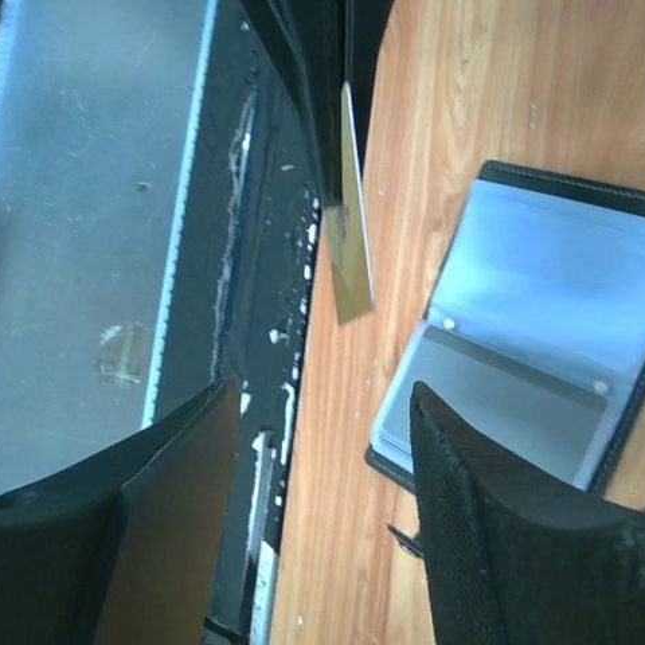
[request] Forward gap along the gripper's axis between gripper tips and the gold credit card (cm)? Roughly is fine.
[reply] About 5 cm along the axis.
